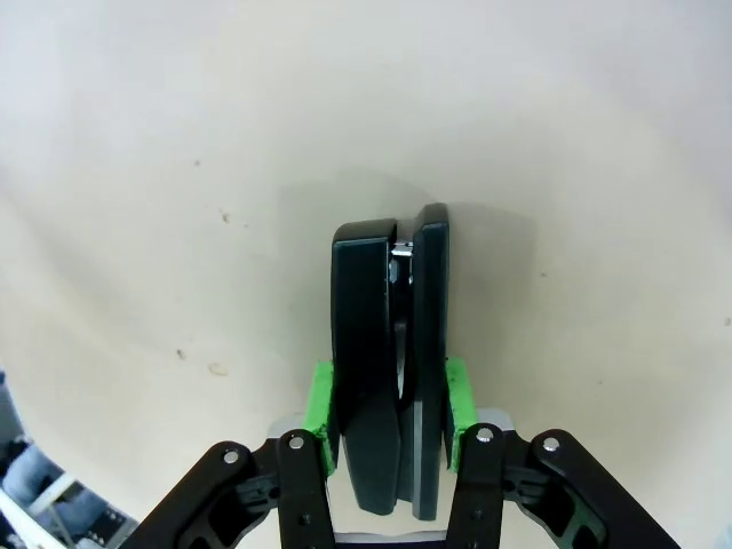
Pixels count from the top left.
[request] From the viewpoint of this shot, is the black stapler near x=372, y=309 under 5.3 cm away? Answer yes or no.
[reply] No.
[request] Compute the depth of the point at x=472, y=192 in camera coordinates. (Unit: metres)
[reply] Its depth is about 0.134 m.
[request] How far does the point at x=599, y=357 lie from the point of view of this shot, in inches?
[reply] Somewhere near 5.5 in.
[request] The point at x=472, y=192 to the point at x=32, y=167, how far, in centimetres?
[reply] Around 24.8 cm, point to point.
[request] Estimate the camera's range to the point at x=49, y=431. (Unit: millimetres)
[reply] I'd estimate 294 mm.
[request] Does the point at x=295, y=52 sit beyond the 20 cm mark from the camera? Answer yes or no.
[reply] No.
